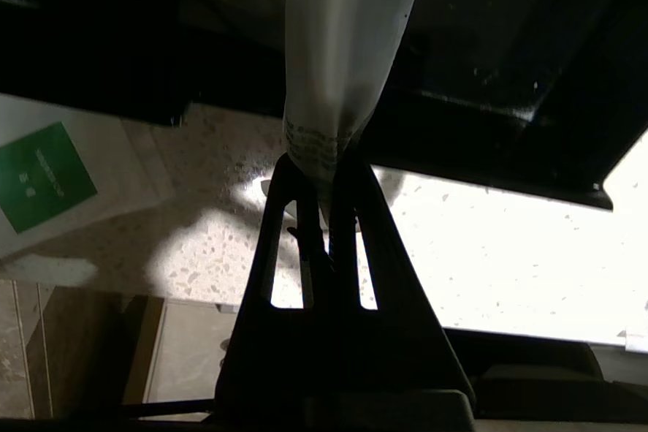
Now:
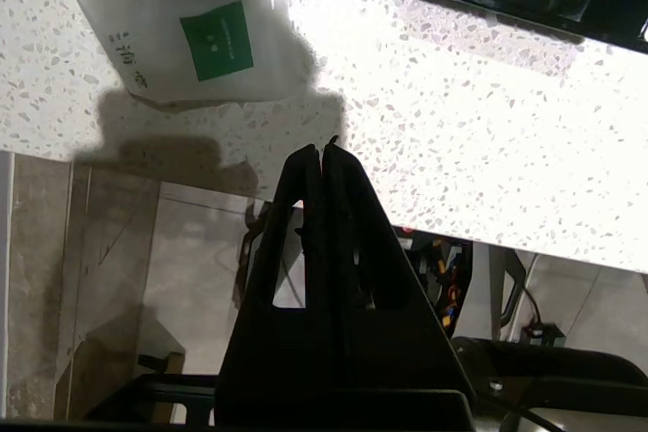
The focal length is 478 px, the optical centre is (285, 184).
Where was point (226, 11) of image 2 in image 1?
[41, 139]
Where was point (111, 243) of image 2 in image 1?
hidden
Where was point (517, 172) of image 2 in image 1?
[450, 262]
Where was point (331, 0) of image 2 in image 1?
hidden
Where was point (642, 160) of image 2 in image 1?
[600, 246]
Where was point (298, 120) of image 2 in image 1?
[178, 223]
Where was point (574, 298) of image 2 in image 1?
hidden
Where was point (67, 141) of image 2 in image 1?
out of view
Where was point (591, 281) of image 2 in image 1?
hidden
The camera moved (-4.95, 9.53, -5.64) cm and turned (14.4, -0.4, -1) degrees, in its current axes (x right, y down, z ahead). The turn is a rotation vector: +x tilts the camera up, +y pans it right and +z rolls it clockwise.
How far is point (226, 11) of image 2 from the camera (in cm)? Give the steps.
In image 1: (41, 139)
Lens distortion: small
Corrected for the turn = (41, 139) rotated by (-14.4, 0.4, 1) degrees = (43, 256)
Disparity in y = 256 - 11 = 245 px
Pixels from centre = 256 - 184 = 72 px
Depth = (focal length × move down - pixels from centre × move ahead) / disparity = (478 × 9.53 - 72 × (-5.64)) / 245 = (4555.34 - (-406.08)) / 245 = 4961.42 / 245 = 20.3 cm
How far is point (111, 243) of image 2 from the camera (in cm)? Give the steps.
In image 1: hidden, so can't triangulate
Depth ≈ 79.0 cm
